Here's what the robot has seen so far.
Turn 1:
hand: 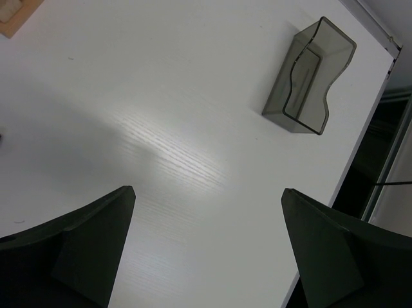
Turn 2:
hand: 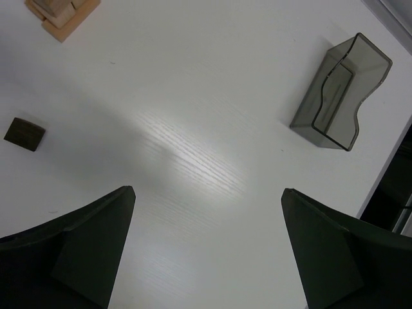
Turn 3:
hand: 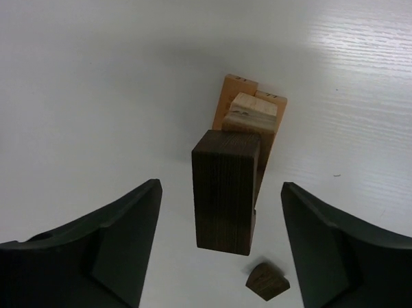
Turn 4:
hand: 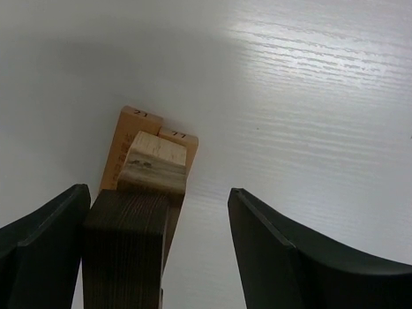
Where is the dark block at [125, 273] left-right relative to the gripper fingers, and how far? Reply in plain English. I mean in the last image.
About 1.1 cm left, I think.

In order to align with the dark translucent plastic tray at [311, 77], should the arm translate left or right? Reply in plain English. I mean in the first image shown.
right

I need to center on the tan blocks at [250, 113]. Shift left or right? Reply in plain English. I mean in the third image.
Right.

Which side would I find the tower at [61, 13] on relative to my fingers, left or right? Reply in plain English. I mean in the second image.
I'd say left.

